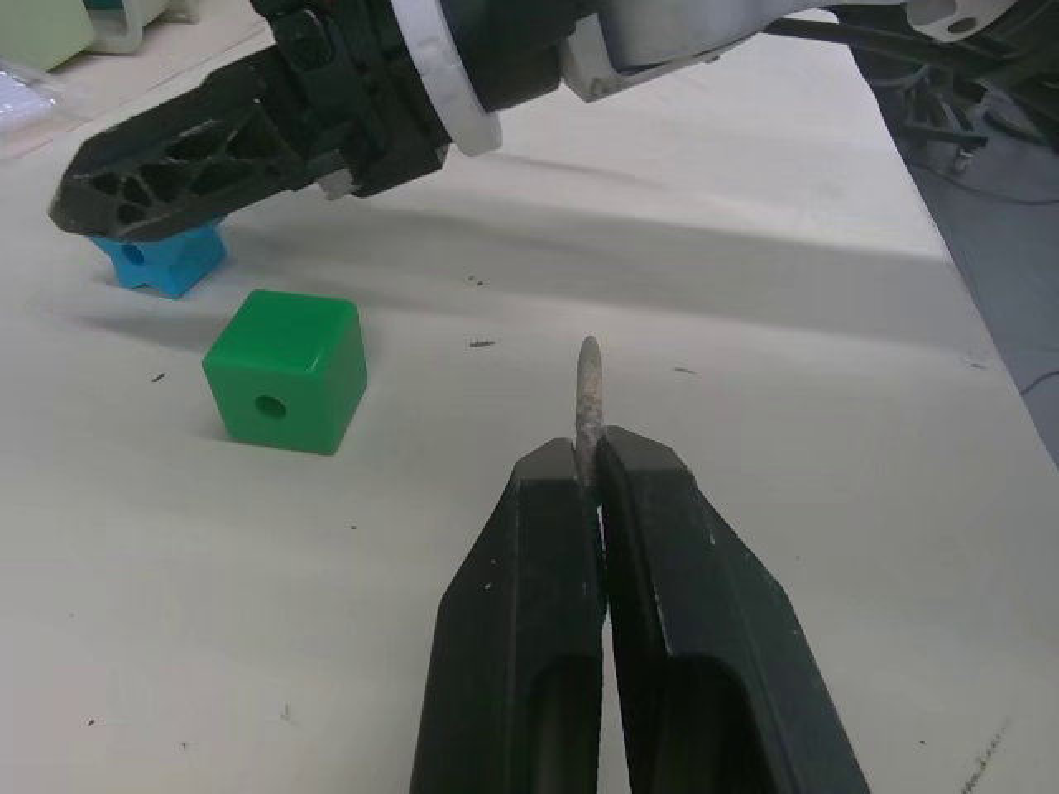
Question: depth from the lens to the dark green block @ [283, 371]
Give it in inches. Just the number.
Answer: 5.9

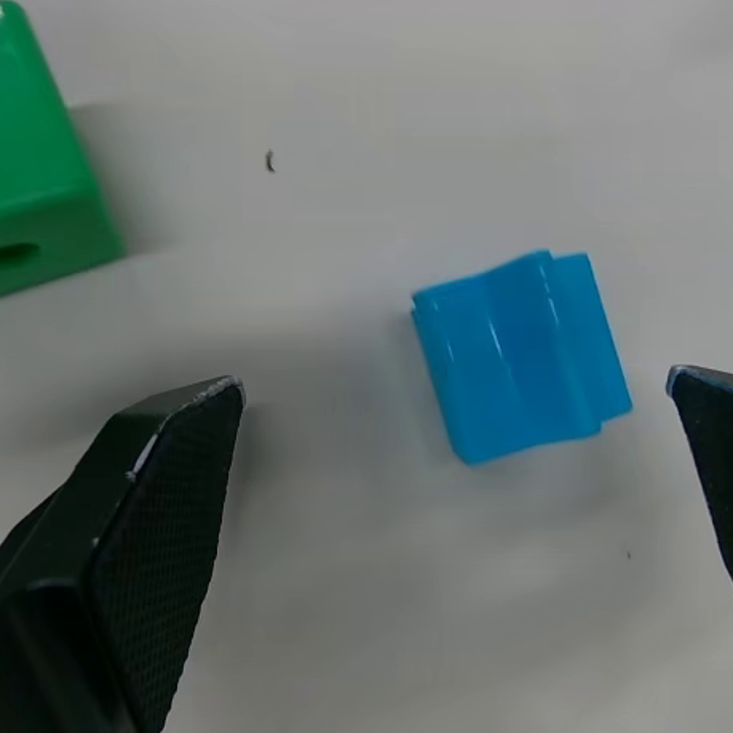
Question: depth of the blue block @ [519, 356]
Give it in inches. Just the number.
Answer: 4.0

